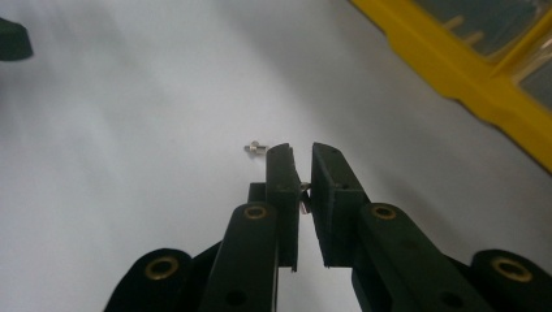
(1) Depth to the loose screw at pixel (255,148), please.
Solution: Maybe 16.7 centimeters.
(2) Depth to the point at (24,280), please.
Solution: Maybe 15.4 centimeters.
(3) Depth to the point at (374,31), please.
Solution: Maybe 20.1 centimeters.
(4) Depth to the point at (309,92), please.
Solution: Maybe 18.6 centimeters.
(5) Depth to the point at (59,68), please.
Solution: Maybe 21.1 centimeters.
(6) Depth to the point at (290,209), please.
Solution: Maybe 7.9 centimeters.
